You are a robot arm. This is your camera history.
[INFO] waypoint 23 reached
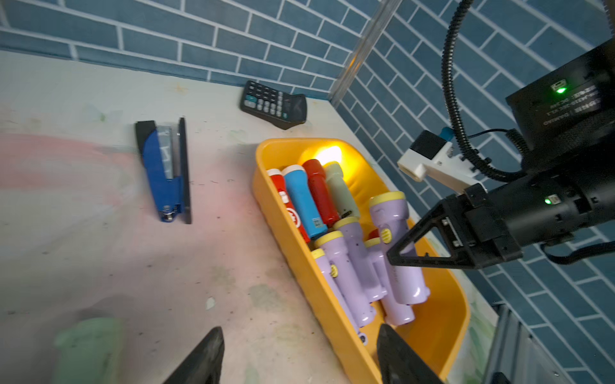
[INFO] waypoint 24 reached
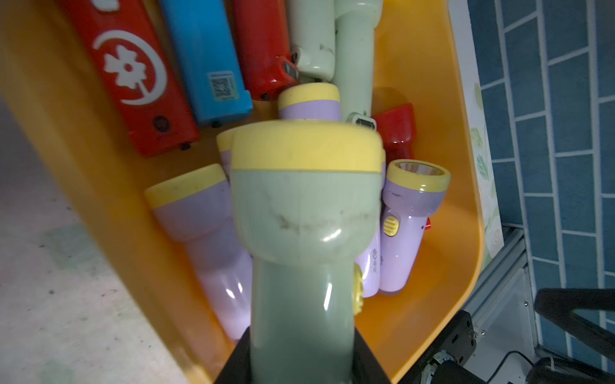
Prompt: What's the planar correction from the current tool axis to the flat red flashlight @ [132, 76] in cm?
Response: Move the gripper 8.8 centimetres left and 9.4 centimetres up.

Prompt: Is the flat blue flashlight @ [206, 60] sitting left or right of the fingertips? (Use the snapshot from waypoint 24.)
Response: left

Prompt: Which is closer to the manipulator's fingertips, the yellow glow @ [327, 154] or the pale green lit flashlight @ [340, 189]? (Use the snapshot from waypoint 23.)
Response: Looks like the pale green lit flashlight.

